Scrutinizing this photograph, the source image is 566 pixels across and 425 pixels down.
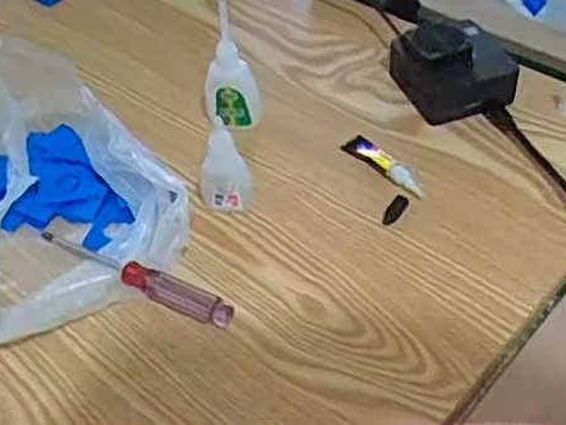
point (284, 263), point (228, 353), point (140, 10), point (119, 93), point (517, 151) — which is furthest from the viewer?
point (140, 10)

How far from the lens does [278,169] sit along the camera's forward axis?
577mm

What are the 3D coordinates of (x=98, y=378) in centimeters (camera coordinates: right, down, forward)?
(-11.0, 9.8, 45.9)

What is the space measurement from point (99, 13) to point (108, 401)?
0.435 meters

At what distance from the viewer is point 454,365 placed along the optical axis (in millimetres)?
455

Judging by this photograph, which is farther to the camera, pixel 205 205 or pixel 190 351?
pixel 205 205

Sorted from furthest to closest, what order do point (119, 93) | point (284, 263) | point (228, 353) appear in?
point (119, 93), point (284, 263), point (228, 353)

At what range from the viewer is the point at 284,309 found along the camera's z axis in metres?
0.488

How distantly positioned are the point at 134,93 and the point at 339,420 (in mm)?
342

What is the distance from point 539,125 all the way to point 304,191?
0.186m

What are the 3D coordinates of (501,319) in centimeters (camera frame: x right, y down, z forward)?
(13.2, 6.5, 47.8)

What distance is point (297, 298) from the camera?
493 mm

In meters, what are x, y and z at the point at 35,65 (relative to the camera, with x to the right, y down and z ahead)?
(-0.182, -0.108, 0.567)

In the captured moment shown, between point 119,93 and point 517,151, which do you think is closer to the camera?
point 517,151

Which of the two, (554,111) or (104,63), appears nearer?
(554,111)

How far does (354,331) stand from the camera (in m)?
0.472

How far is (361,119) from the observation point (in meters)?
0.610

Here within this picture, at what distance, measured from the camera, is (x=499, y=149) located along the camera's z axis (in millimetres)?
578

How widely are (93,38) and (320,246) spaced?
0.334m

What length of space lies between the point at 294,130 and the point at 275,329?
0.622 feet

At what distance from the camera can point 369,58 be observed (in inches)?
26.21

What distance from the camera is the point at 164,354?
0.469 meters

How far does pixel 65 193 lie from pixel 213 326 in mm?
155
